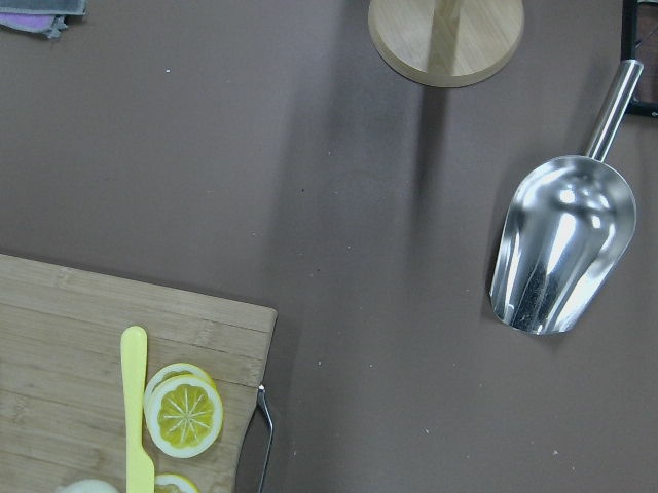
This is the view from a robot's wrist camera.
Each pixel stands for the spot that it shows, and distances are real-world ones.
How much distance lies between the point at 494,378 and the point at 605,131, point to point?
About 22.1 cm apart.
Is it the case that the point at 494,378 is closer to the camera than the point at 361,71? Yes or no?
yes
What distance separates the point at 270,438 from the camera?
I'd estimate 38.5 cm.
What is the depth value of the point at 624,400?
It's about 38.7 cm away.
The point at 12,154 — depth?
Looks like 45.4 cm.
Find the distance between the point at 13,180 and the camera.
Roughly 44.8 cm from the viewpoint.
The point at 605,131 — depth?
Approximately 38.5 cm.
